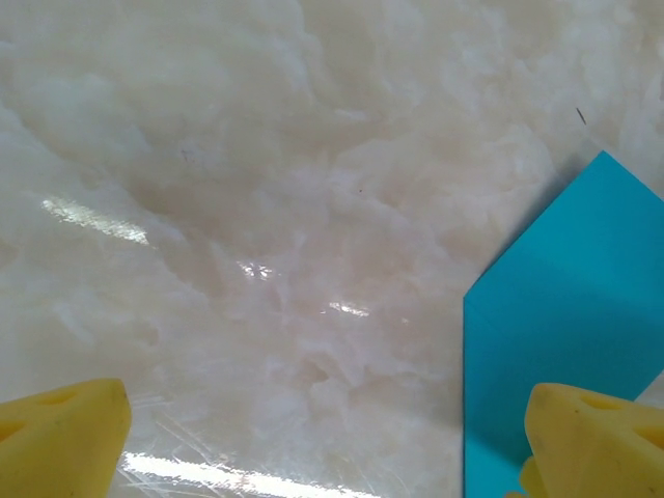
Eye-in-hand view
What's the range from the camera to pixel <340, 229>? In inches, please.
Close to 6.7 inches.
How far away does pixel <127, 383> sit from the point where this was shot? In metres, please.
I'd estimate 0.150 metres.
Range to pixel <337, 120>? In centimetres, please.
It's 16.8 centimetres away.
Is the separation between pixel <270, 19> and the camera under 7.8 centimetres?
No.
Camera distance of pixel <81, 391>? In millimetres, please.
82 millimetres.
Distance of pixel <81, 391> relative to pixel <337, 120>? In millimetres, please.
It comes to 131 millimetres.
